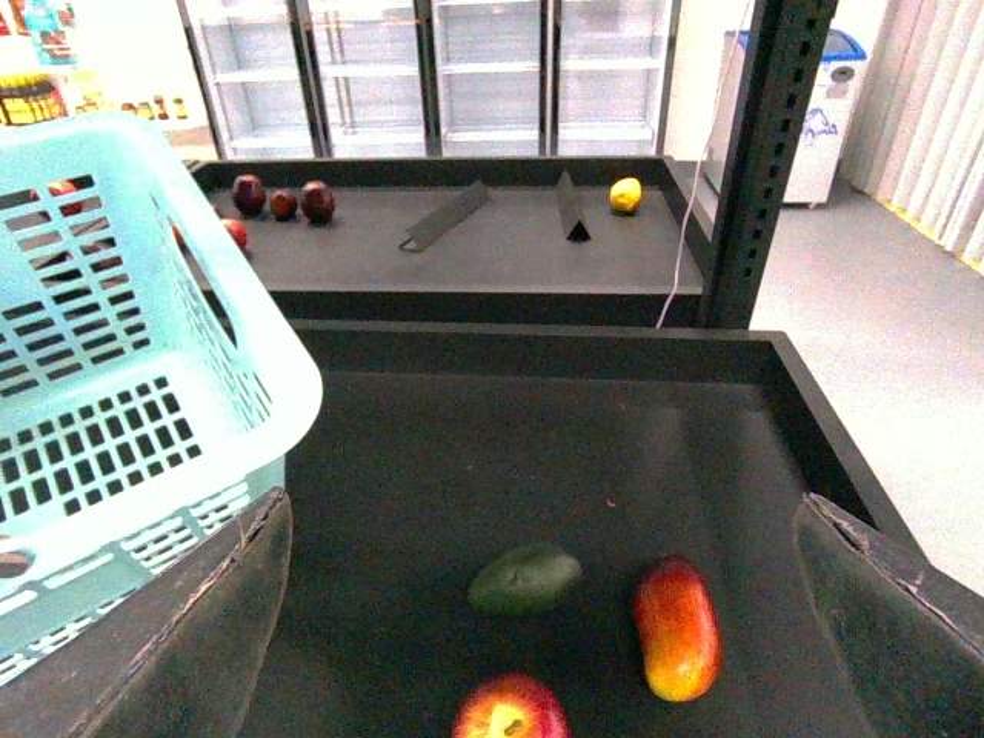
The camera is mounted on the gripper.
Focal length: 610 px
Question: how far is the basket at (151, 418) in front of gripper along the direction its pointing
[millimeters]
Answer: roughly 304 mm

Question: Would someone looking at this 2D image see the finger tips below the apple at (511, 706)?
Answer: no

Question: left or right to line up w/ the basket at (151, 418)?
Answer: left

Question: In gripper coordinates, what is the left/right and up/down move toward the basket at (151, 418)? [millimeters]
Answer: left 266 mm / down 188 mm

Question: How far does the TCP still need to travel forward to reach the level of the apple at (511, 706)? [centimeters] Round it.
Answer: roughly 16 cm

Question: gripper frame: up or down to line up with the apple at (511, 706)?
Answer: down

